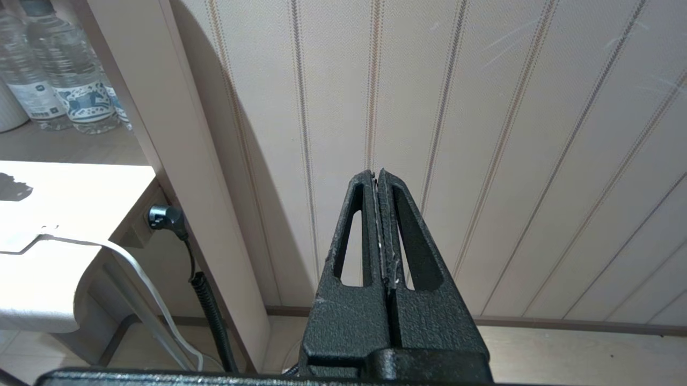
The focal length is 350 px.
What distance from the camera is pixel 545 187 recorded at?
630mm

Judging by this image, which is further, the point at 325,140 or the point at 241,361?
the point at 241,361

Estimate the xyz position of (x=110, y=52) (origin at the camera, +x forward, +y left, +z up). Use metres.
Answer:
(0.358, 0.245, 0.148)

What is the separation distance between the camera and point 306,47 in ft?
1.709

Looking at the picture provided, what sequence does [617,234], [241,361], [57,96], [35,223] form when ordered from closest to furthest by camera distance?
[35,223], [57,96], [617,234], [241,361]

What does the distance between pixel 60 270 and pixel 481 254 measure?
0.729 metres

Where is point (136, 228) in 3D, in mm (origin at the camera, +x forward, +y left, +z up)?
(434, 263, -45)

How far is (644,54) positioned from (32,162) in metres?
0.911

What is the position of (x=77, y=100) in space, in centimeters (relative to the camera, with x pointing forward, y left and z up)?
(50.0, 39.1, 13.6)

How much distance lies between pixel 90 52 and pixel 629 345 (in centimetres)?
140.9

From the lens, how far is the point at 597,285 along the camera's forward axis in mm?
788

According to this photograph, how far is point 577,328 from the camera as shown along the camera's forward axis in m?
0.970

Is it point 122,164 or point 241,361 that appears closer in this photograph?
point 122,164

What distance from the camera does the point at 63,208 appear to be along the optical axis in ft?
1.422

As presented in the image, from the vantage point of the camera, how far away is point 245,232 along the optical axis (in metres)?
0.805

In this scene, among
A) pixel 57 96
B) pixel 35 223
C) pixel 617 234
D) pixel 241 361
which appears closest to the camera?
pixel 35 223

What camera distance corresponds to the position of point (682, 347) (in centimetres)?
95.4

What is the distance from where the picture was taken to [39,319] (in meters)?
0.339

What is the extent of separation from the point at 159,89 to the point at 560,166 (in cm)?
64.7

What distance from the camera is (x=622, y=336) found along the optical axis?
0.973 metres

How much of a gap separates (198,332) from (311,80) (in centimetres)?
86.7

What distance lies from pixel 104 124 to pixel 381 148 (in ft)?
1.477

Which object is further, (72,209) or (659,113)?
(659,113)
